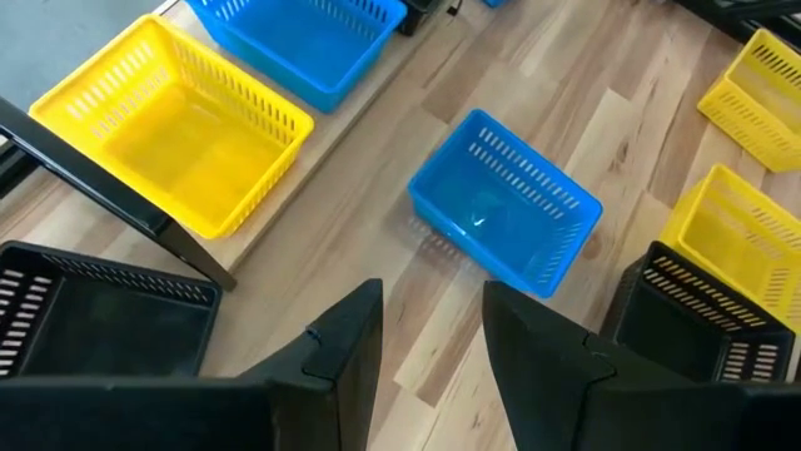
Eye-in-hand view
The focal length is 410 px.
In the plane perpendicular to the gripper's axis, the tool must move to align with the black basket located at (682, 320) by 284mm right and 179mm down.
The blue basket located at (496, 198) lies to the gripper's right.
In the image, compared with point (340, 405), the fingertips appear higher.
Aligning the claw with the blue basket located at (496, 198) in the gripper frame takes 86mm right and 60mm down.
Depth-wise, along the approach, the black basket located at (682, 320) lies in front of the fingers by 271mm.
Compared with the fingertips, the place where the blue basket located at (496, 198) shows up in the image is higher.
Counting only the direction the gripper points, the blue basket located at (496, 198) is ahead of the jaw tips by 317mm.
